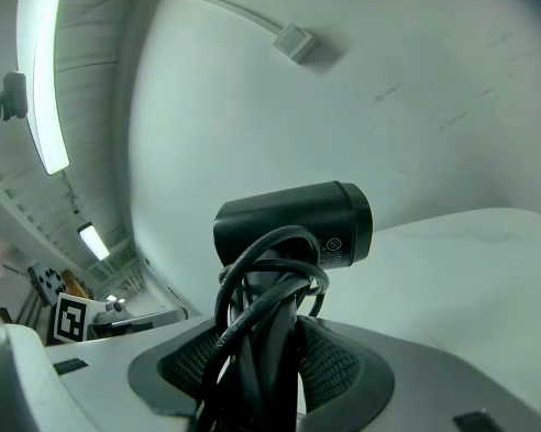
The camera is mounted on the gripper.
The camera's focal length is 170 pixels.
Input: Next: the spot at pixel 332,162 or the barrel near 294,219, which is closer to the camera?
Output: The barrel near 294,219
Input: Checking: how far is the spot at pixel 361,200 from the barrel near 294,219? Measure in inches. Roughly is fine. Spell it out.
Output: Two inches
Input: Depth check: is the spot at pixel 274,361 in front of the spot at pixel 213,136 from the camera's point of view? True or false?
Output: True
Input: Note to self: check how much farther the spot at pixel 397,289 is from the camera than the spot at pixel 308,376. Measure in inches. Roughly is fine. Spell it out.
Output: Eight inches
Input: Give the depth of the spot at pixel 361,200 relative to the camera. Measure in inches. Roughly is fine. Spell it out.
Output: Five inches
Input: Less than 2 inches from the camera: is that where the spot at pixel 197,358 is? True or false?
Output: False
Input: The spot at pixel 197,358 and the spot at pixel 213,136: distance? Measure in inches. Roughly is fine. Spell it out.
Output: Thirty inches
